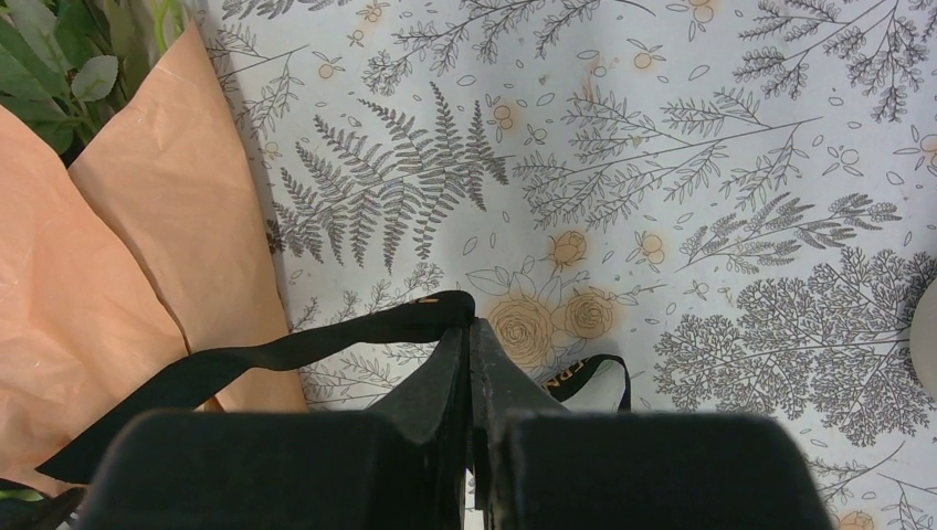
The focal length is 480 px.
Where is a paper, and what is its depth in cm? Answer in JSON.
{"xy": [160, 173], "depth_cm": 24.4}
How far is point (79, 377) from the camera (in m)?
0.256
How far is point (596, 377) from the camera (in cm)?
25.6
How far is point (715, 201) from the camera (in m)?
0.254
